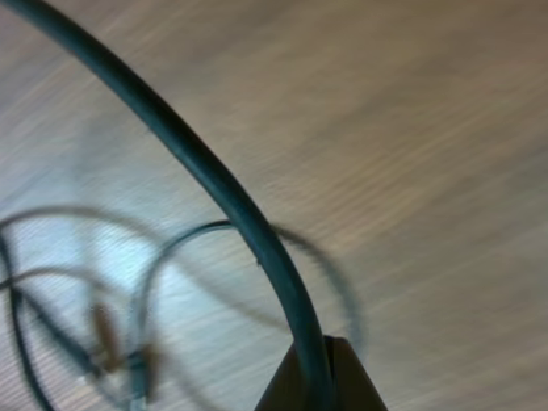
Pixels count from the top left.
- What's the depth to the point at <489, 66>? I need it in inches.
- ~6.3 in
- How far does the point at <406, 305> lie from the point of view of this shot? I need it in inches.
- ~7.3 in
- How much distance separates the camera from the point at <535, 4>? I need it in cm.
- ~15.0 cm
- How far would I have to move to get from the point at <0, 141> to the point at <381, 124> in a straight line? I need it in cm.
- ~19.0 cm
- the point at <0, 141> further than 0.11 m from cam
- Yes
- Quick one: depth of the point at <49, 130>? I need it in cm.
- ~22.1 cm
